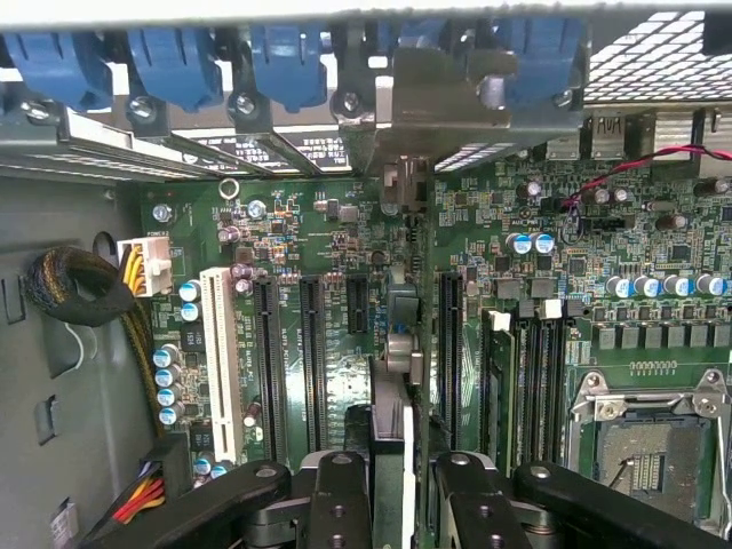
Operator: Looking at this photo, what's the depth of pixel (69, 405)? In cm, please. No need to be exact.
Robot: 16
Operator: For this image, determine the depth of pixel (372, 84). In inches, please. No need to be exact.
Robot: 3
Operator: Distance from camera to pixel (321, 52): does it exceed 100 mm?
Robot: no
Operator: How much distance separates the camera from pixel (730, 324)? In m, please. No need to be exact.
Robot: 0.20
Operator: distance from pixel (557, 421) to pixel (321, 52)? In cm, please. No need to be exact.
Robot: 19
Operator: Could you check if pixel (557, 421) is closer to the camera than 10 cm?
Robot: no
